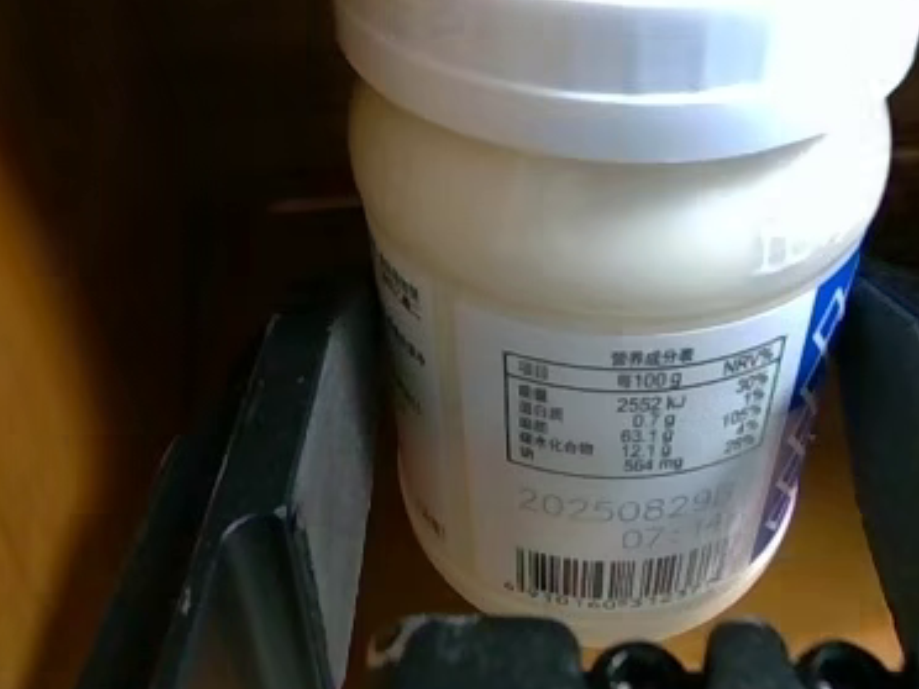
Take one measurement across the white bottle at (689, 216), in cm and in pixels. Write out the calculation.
Physical size ≈ 4.3 cm
Edge pixels: (372, 229), (876, 209)
Apparent size = √((876 - 372)² + (229 - 209)²) = 504 px
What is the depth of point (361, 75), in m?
0.08
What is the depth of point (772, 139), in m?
0.07
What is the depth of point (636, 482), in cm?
8.8
